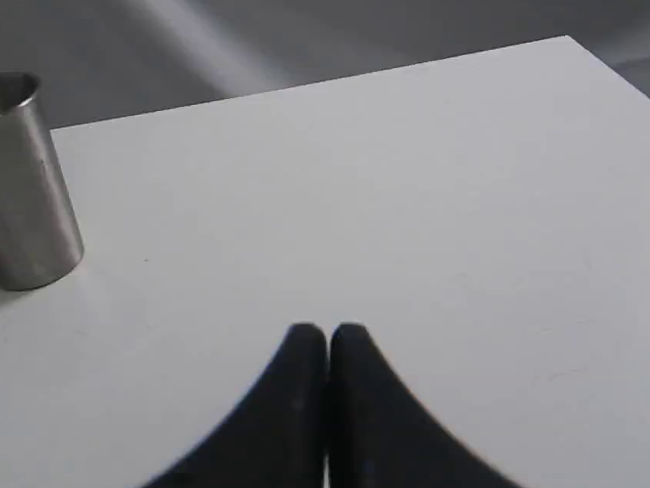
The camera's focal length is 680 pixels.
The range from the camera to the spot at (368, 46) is 129.1 cm.
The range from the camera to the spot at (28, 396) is 37.6 cm.
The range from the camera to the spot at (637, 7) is 132.7 cm.
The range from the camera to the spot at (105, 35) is 113.8 cm.
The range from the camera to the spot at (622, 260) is 41.1 cm.
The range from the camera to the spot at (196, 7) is 117.3 cm.
